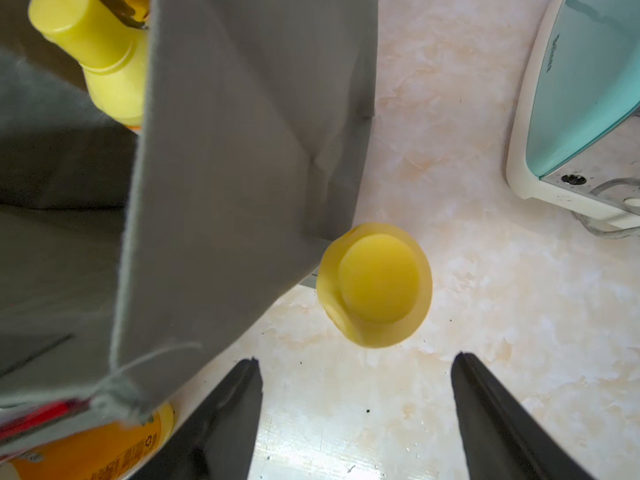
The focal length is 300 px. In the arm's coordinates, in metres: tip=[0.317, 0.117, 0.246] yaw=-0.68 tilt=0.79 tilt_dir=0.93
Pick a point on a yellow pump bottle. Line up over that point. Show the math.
Yellow pump bottle: pixel (68, 14)
Going straight down, the gripper lands at: (366, 331)
Offset right in the image ≈ -0.130 m
Offset up in the image ≈ 0.134 m
Image right, in the arm's axes = (cos(yaw), sin(yaw)) = (cos(-0.68), sin(-0.68)) = (0.778, -0.629)
Image up, in the arm's axes = (-sin(yaw), cos(yaw)) = (0.629, 0.778)
Move = offset right * image right + offset up * image up = -0.130 * (0.778, -0.629) + 0.134 * (0.629, 0.778) = (-0.017, 0.186) m
Goal = tip + move = (0.317, 0.117) + (-0.017, 0.186) = (0.300, 0.303) m
Length of the move = sqrt((-0.017)^2 + 0.186^2) = 0.187 m
Lined up already (within 0.02 m)? 0.187 >= 0.02, so no
